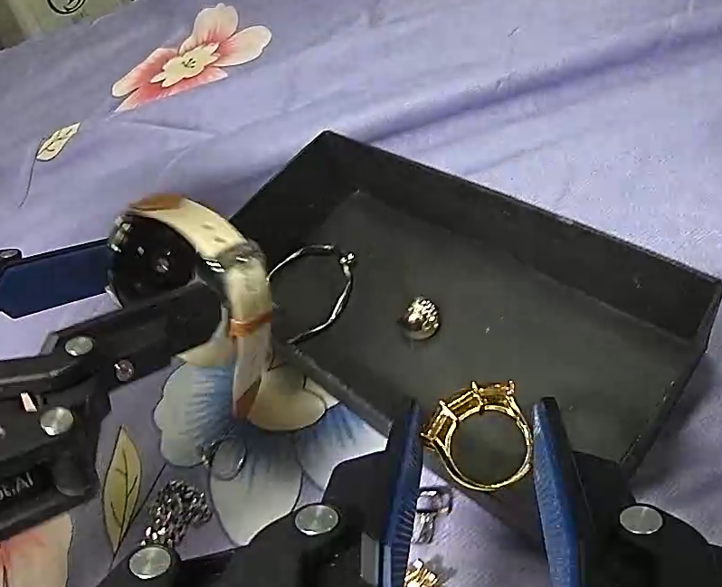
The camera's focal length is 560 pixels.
is pixel [684, 567] nearer to camera compared to the small round gold stud near [421, 317]
Yes.

Do you think pixel [264, 478] or the gold flower-shaped charm near [425, 585] is closer to the camera?
The gold flower-shaped charm near [425, 585].

Camera-to-pixel [685, 220] range?
8.2 in.

distance camera pixel [530, 189]
9.9 in.

Distance of pixel [154, 522] from the lens?
8.7 in.

how far between the gold flower-shaped charm near [425, 585] and the small round gold stud near [421, 317]
4.1 in.

Report the depth value at pixel [706, 120].
9.3 in.

